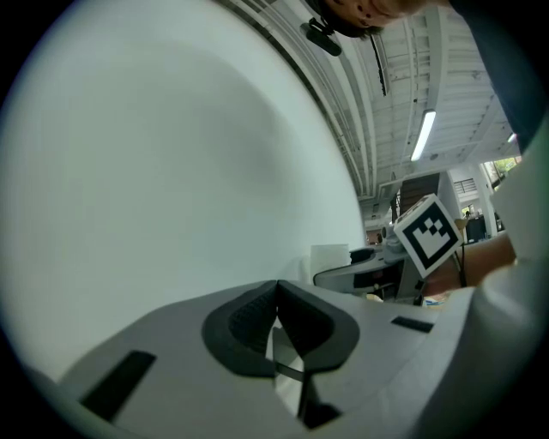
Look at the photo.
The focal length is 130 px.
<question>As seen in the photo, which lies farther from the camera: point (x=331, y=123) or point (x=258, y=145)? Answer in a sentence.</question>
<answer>It would be point (x=331, y=123).</answer>
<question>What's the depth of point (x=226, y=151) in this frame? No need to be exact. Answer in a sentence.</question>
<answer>Point (x=226, y=151) sits about 134 millimetres away.</answer>
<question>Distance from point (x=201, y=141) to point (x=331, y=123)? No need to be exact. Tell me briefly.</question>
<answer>Roughly 1714 millimetres.</answer>
